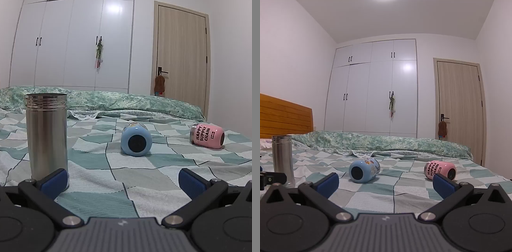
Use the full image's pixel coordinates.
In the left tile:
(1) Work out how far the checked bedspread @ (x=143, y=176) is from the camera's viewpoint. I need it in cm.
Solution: 31.7 cm
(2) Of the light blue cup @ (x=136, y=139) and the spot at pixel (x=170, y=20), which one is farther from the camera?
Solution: the spot at pixel (x=170, y=20)
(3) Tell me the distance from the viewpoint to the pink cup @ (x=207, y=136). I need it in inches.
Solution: 21.7 in
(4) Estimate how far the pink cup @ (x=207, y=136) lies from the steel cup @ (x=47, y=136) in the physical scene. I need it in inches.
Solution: 20.0 in
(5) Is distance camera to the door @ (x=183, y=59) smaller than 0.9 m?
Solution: no
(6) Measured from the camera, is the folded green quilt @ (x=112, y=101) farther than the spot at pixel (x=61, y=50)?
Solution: no
